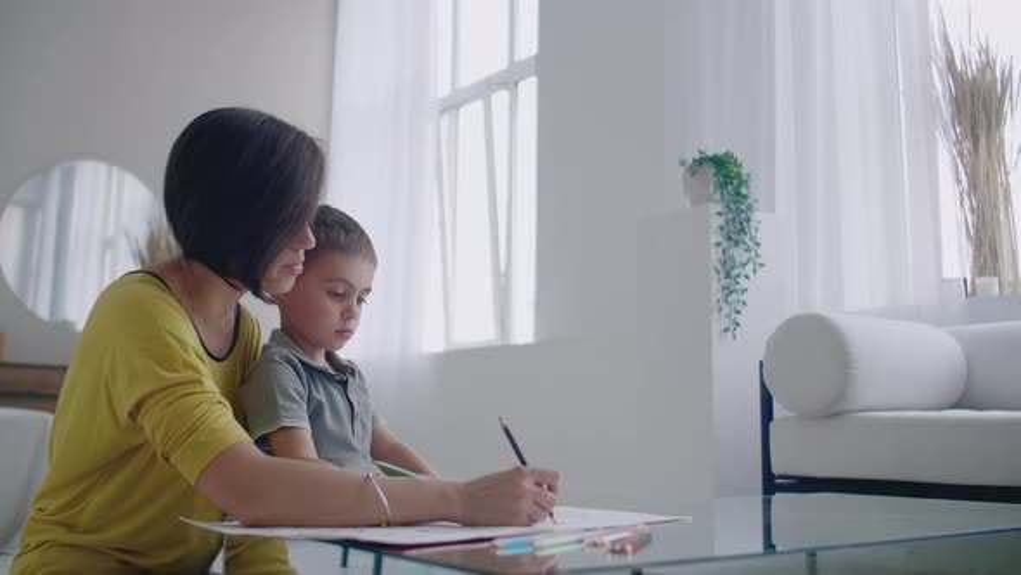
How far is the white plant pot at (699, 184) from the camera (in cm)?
363.3
